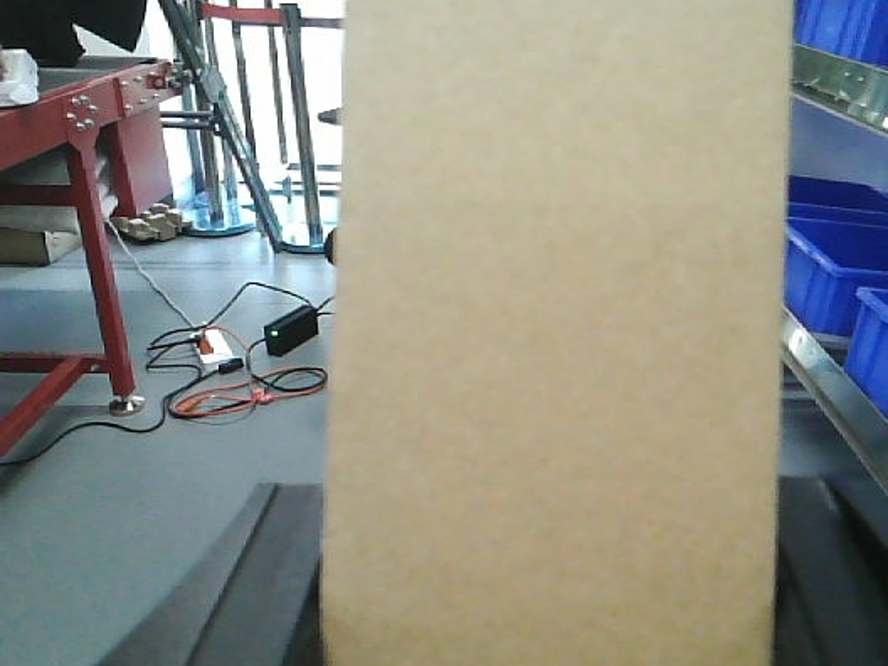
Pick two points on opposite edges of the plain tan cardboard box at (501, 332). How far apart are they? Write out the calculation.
True size: about 4.5 cm
Opposite edges: (335, 327), (779, 341)
Size in the image = sqrt((779 - 335)^2 + (341 - 327)^2) = 444 px
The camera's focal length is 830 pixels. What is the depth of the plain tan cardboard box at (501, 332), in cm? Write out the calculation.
Depth = focal length * true size / size in the image = 830 * 4.5 / 444 = 8.4 cm
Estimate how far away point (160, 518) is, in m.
1.682
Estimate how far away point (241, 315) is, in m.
2.526
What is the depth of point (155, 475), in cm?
181.0
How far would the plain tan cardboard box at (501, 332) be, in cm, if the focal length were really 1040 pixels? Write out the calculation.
Depth = focal length * true size / size in the image = 1040 * 4.5 / 444 = 10.5 cm
